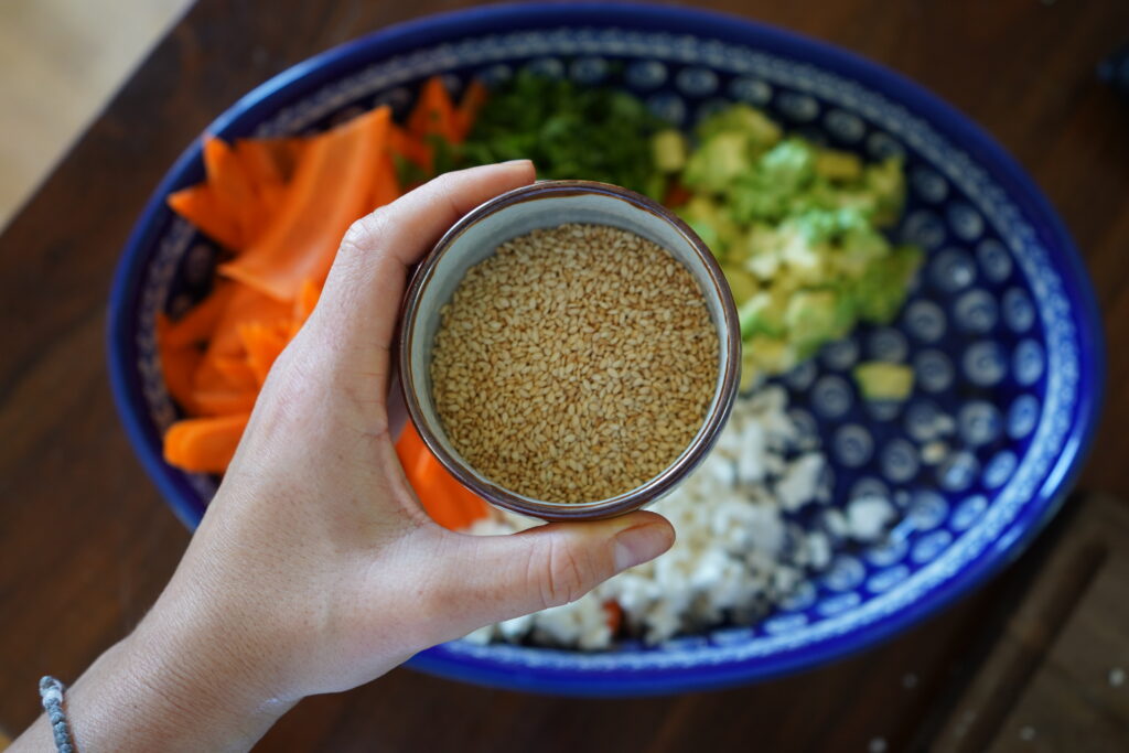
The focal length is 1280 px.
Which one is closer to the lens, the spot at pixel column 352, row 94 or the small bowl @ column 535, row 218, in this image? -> the small bowl @ column 535, row 218
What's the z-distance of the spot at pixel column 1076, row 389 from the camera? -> 41.0cm
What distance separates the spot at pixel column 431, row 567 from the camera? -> 32.3cm
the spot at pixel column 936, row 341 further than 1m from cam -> no
